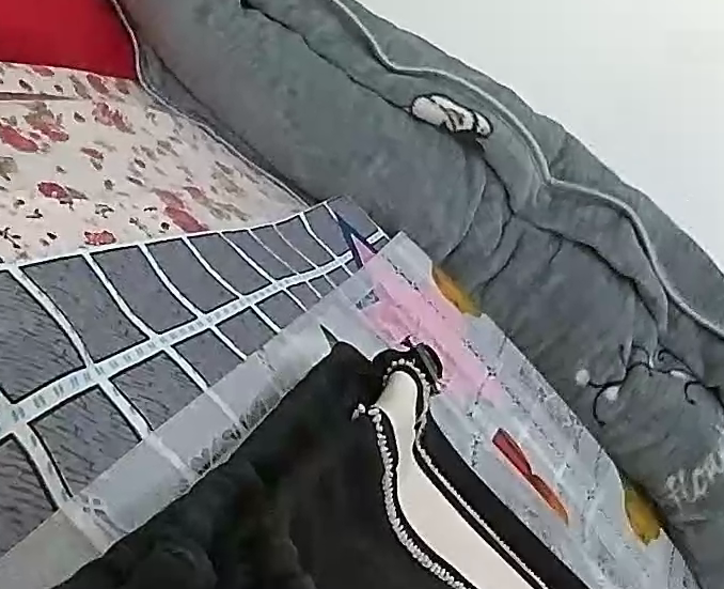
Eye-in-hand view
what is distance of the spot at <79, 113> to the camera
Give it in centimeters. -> 33.1cm.
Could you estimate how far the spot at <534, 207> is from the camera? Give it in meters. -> 0.561m.
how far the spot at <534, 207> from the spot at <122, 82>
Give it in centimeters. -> 34.4cm.
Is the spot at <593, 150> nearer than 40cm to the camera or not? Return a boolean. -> False
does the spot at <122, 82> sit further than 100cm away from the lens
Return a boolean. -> False
